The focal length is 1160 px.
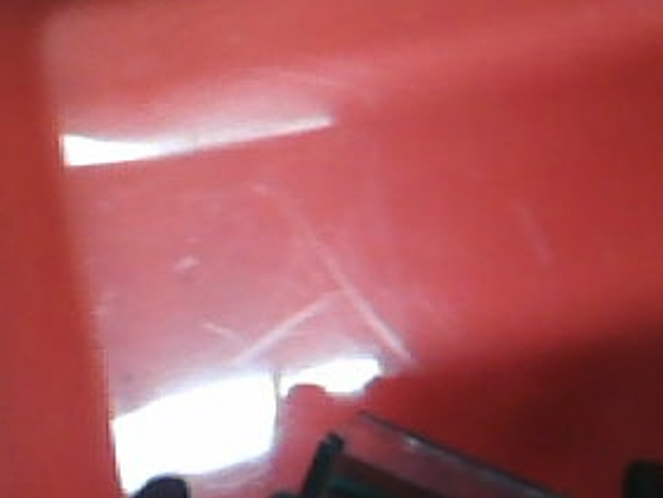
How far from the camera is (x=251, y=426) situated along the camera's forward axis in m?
0.170

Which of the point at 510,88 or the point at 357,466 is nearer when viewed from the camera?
the point at 357,466

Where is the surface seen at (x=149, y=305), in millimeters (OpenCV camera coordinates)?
(-26, 8, 171)

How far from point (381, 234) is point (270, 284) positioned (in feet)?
0.058

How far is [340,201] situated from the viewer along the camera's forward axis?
0.555 ft

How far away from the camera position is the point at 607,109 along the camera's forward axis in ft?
0.545

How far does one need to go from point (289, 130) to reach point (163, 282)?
0.029 m

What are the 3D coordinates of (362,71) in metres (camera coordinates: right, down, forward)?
(0.005, -0.026, 0.169)

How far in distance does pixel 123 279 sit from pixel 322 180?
32 mm

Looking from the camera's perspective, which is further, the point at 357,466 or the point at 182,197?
the point at 182,197

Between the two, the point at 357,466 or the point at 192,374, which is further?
the point at 192,374

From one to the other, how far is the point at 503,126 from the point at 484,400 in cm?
4.0

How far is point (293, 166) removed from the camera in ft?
0.557

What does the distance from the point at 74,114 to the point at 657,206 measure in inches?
3.38

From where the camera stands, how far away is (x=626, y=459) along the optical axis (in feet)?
0.539

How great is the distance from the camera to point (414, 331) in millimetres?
168

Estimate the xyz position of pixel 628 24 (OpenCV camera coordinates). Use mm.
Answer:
(43, -32, 166)

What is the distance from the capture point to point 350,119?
0.169 meters

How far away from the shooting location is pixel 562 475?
6.50 inches

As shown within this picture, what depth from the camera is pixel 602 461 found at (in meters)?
0.164
